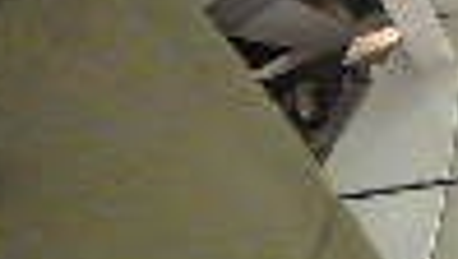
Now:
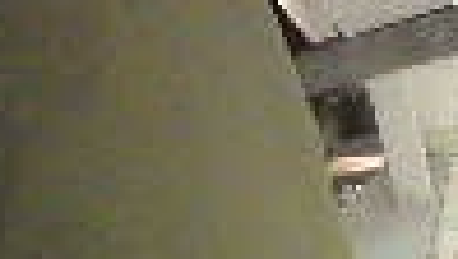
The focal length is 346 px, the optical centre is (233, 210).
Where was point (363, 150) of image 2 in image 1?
[378, 24]
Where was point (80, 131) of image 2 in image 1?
[64, 117]
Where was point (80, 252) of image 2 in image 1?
[82, 171]
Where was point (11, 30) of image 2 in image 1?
[14, 86]
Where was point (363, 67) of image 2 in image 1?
out of view
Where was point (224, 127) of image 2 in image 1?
[147, 80]
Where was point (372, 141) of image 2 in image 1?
[380, 13]
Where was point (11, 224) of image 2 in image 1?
[47, 168]
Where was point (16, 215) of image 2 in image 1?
[48, 163]
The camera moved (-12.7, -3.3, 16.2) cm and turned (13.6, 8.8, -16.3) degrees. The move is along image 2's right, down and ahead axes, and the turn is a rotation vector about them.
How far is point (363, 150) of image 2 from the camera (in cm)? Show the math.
In image 1: (378, 24)
Lens distortion: too large to triangulate
Estimated depth ≈ 642.1 cm
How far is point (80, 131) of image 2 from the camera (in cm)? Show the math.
In image 1: (64, 117)
Lens distortion: too large to triangulate
Estimated depth ≈ 16.6 cm
